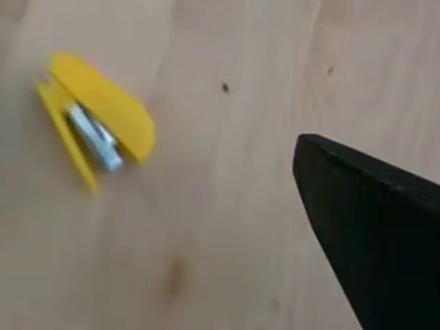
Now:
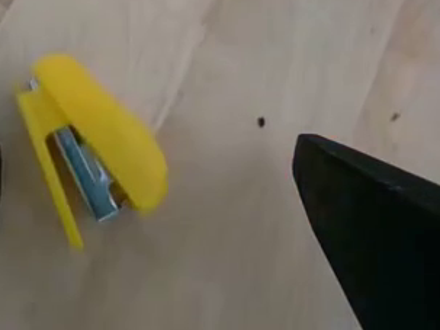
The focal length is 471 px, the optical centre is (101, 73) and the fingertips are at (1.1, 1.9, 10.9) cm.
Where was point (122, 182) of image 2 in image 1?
[123, 140]
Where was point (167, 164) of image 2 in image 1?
[156, 125]
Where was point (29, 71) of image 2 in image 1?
[44, 69]
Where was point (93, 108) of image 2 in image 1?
[96, 91]
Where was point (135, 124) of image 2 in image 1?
[129, 100]
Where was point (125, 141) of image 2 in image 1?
[123, 113]
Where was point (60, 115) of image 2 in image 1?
[71, 98]
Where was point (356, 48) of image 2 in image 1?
[294, 22]
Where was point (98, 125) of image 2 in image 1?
[101, 103]
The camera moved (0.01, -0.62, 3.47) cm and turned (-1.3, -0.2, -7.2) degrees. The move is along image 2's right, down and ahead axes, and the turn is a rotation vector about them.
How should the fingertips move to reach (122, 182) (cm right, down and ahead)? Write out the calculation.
In image 1: (123, 140)
Lens distortion: small
Without the rotation = (123, 140) rotated by (1.3, 0.2, 7.2) degrees = (117, 131)
Disparity in y = 131 - 182 = -51 px
Pixels from centre = 131 - 73 = 58 px
Depth = (focal length * move down - pixels from centre * move ahead) / disparity = (471 * (-0.62) - 58 * 3.47) / (-51) = (-292.02 - 201.26) / (-51) = -493.28 / (-51) = 9.7 cm
Right of the camera = (x - centre x) * depth / focal length = (122 - 101) * 9.7 / 471 = 0.4 cm
Down from the camera = (y - centre y) * depth / focal length = (182 - 73) * 9.7 / 471 = 2.2 cm
Offset = (right, down, depth) - fingertips = (0.4, 2.2, 9.7) - (1.1, 1.9, 10.9) = (-0.7, 0.3, -1.2) cm
Between the fingers? yes
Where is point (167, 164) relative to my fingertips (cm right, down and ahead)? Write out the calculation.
In image 1: (156, 125)
Lens distortion: small
Without the rotation = (156, 125) rotated by (1.3, 0.2, 7.2) degrees = (151, 121)
Disparity in y = 121 - 164 = -43 px
Pixels from centre = 121 - 73 = 48 px
Depth = (focal length * move down - pixels from centre * move ahead) / disparity = (471 * (-0.62) - 48 * 3.47) / (-43) = (-292.02 - 166.56) / (-43) = -458.58 / (-43) = 10.7 cm
Right of the camera = (x - centre x) * depth / focal length = (167 - 101) * 10.7 / 471 = 1.5 cm
Down from the camera = (y - centre y) * depth / focal length = (164 - 73) * 10.7 / 471 = 2.1 cm
Offset = (right, down, depth) - fingertips = (1.5, 2.1, 10.7) - (1.1, 1.9, 10.9) = (0.4, 0.2, -0.2) cm
Between the fingers? yes
